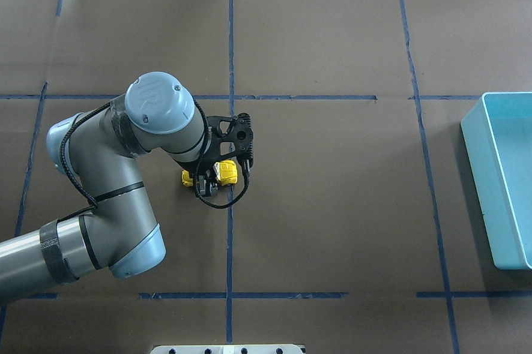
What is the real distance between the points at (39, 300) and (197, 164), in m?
0.399
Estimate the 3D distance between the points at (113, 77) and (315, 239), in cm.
54.6
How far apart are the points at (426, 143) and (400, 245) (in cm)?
21.8
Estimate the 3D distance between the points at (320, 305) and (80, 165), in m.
0.486
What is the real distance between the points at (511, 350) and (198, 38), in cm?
85.5
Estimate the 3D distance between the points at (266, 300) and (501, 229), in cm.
43.9
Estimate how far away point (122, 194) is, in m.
0.533
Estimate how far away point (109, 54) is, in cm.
93.2
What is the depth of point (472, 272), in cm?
77.5
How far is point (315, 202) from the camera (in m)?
0.818
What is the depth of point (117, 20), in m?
0.969
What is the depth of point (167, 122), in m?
0.509
